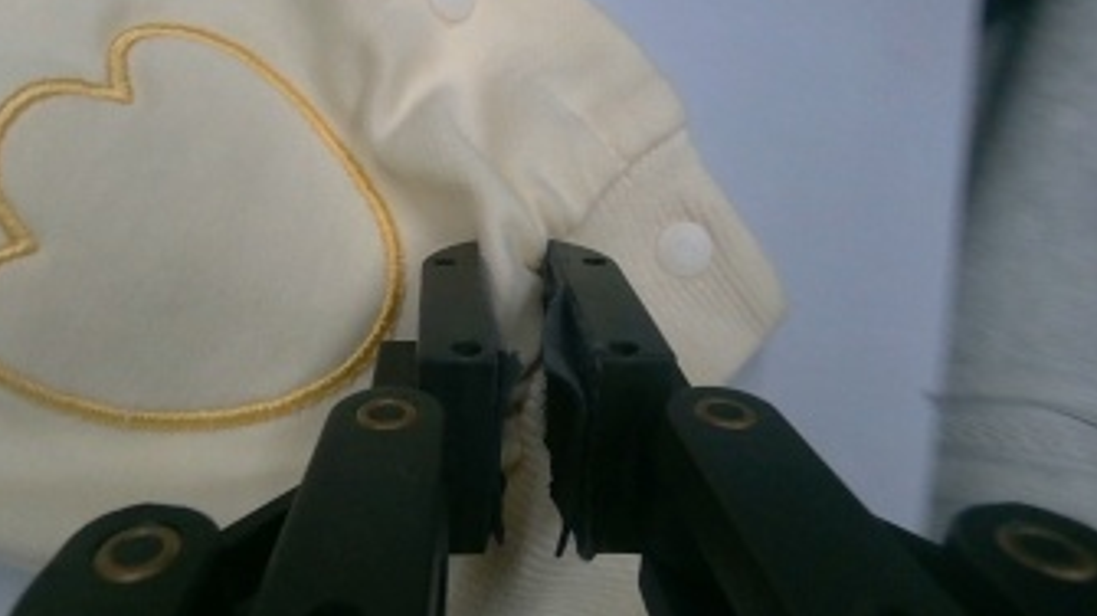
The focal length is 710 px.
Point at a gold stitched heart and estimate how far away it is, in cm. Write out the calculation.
Pixel: (217, 417)
Edge pixels: (151, 428), (225, 42)
Size in pixels = √((225 − 151)² + (428 − 42)²) = 393 px
Real size ≈ 5.6 cm
Distance = focal length × real size / size in pixels = 710 × 5.6 / 393 = 10.1 cm
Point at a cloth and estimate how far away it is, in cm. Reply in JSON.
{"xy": [135, 152], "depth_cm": 9.9}
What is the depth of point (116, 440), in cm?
9.3
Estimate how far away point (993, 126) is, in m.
0.153
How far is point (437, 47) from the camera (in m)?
0.110
